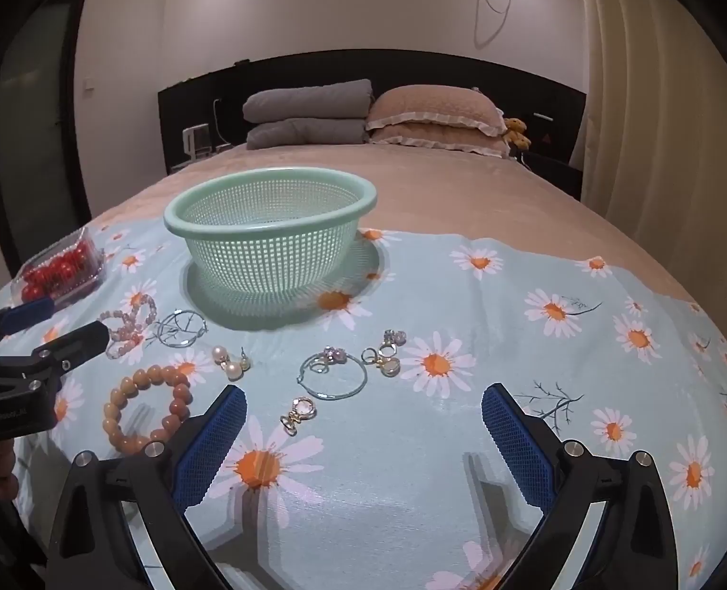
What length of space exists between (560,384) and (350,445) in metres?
0.148

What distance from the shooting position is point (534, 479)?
0.061 m

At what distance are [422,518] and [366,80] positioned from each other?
162.0cm

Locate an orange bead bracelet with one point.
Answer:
(145, 408)

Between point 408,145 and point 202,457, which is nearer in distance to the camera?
point 202,457

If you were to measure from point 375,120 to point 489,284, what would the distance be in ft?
4.144

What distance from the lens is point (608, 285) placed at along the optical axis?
0.254 metres

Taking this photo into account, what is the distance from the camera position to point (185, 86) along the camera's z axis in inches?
56.29

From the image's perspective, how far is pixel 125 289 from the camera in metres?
0.252

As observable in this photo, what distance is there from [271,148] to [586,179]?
1622 mm

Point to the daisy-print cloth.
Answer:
[528, 360]

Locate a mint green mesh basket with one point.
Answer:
(266, 201)

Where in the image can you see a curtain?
(661, 108)

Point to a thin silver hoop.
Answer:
(181, 329)

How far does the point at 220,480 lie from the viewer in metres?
0.114

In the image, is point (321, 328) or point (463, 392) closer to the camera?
point (463, 392)

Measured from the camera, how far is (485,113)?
1.094m

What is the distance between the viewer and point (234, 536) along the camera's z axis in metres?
0.091

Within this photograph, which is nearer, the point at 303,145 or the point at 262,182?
the point at 262,182

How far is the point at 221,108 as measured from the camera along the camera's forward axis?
1.515 metres

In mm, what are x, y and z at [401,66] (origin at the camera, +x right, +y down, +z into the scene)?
(222, -1329, 1308)

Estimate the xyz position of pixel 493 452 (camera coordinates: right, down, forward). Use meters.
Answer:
(0.071, 0.084, 0.131)
